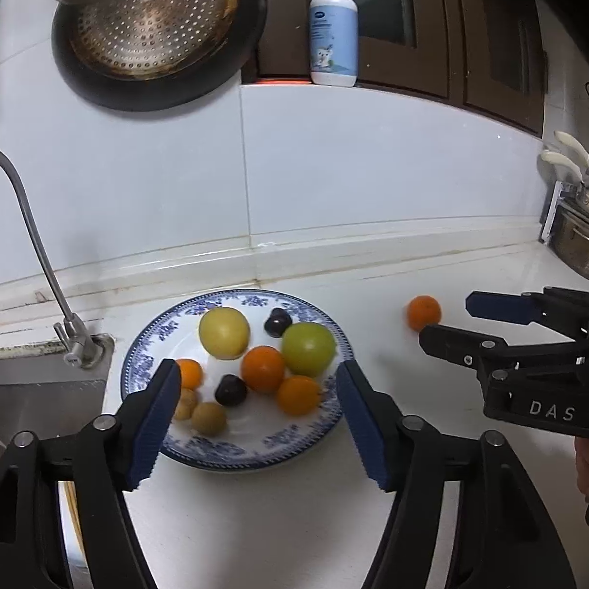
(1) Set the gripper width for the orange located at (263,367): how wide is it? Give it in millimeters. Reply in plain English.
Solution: The orange located at (263,367) is approximately 36 millimeters in width.
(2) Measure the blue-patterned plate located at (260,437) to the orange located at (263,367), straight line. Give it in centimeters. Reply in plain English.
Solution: A straight line from the blue-patterned plate located at (260,437) to the orange located at (263,367) would be 5.7 centimeters long.
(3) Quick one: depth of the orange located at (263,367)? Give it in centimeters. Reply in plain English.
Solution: Relative to the camera, the orange located at (263,367) sits at a depth of 23.3 centimeters.
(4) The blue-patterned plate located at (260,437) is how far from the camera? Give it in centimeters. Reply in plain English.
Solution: The blue-patterned plate located at (260,437) sits 20.9 centimeters from the camera.
